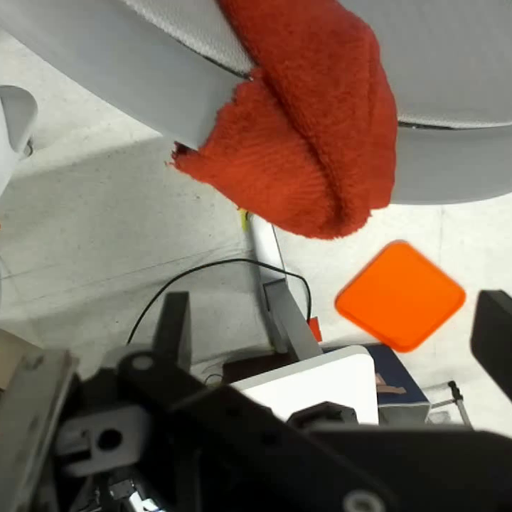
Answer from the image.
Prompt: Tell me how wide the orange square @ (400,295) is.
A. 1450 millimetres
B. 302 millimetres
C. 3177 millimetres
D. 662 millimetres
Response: B.

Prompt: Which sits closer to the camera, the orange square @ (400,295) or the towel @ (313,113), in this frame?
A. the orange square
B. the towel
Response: B.

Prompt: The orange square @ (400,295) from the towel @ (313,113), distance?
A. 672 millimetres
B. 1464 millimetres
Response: B.

